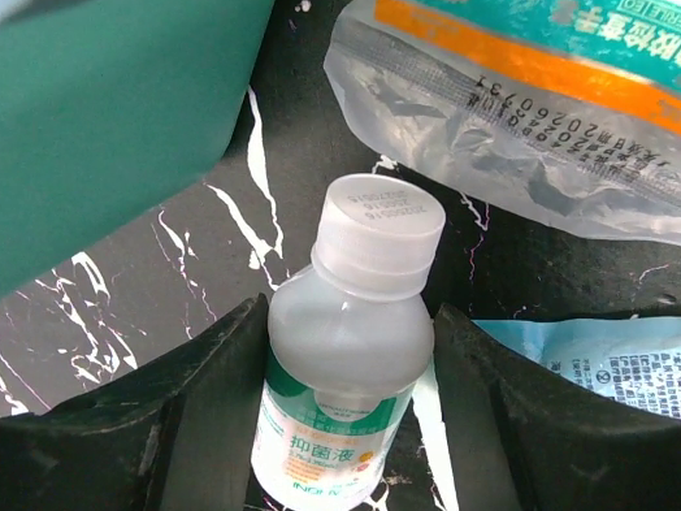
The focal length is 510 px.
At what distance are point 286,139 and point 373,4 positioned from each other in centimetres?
5.2

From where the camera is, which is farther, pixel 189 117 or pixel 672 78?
pixel 189 117

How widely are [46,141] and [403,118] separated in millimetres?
70

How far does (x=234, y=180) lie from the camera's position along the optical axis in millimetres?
162

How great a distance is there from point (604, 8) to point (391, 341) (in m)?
0.082

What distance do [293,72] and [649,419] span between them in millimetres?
114

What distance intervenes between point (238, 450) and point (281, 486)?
0.130 ft

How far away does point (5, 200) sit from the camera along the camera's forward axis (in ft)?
0.262

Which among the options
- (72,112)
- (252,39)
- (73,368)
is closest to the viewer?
(72,112)

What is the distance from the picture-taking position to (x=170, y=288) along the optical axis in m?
0.199

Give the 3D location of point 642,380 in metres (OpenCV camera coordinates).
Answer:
(0.073, 0.030, 0.120)

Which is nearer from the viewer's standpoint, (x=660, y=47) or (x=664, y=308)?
(x=660, y=47)

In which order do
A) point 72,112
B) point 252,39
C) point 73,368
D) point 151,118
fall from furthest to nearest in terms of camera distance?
point 73,368 > point 252,39 > point 151,118 > point 72,112

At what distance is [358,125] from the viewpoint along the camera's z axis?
0.372 ft

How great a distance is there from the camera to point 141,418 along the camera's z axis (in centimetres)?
6.8

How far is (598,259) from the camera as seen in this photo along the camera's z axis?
129 mm

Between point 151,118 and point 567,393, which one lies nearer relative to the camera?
point 567,393

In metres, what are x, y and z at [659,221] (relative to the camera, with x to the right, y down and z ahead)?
(0.071, -0.008, 0.111)

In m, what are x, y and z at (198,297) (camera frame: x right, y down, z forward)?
(-0.054, 0.016, 0.195)

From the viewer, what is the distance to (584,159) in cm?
10.9

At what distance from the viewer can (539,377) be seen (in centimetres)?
8.9

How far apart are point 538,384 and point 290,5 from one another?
107mm

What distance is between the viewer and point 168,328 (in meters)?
0.212
